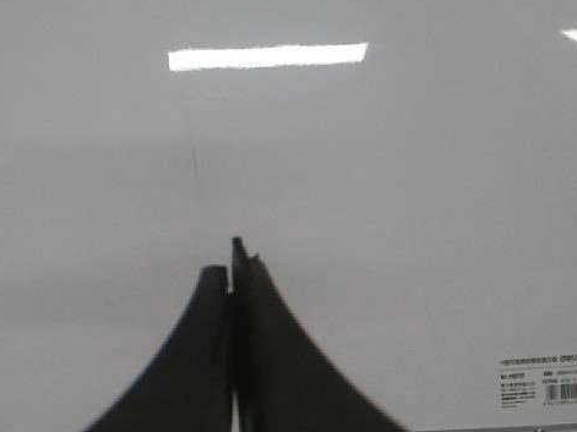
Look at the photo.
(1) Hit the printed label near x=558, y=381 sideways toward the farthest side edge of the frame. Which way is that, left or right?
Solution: left
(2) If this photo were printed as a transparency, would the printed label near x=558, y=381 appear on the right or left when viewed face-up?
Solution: right
